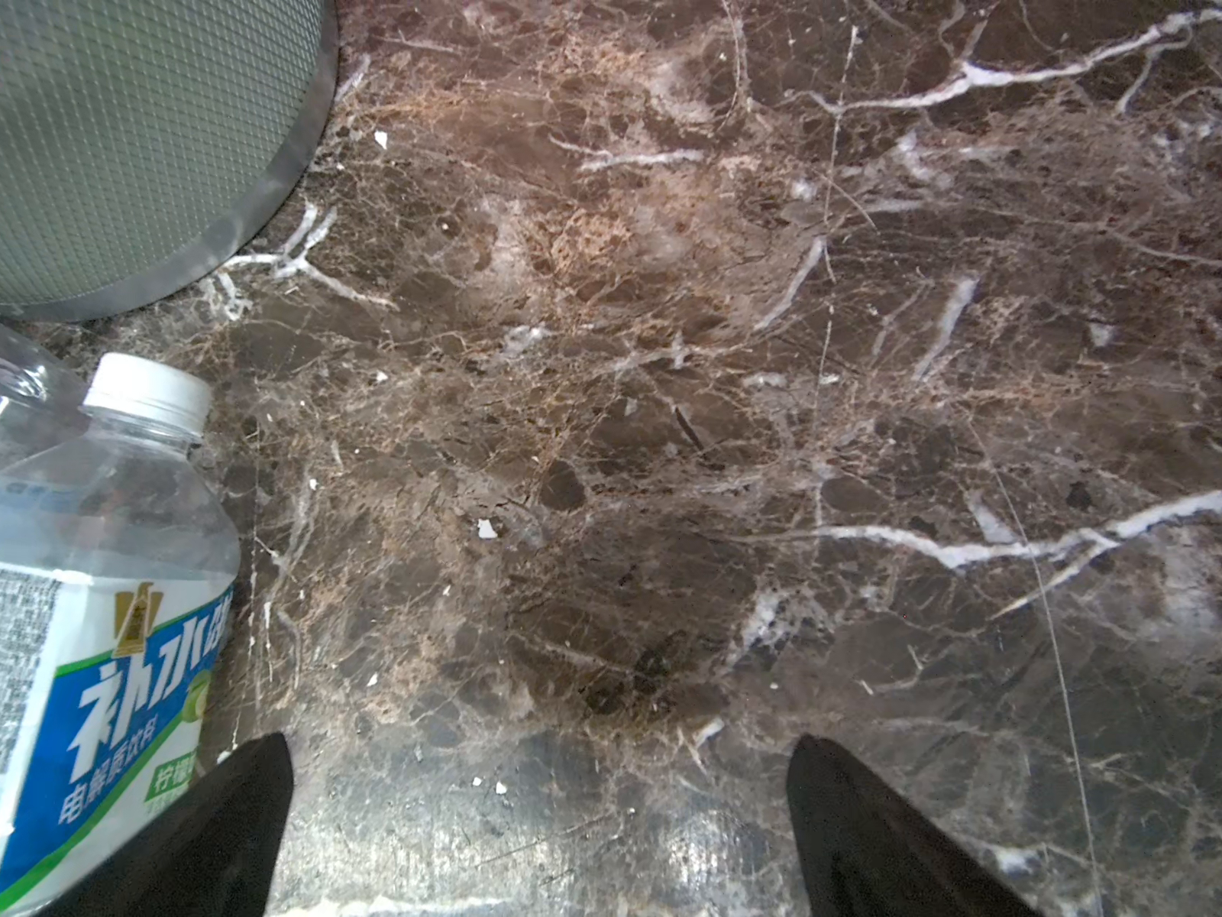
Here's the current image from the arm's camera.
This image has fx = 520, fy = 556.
How far off is the white cap at <137, 387> from whoever took this picture in cm? Round it. Just the number.
Answer:
15
Could you tell me whether the white cap at <137, 387> would fit into a gap 3 cm wide? Answer yes or no.
Answer:
Yes
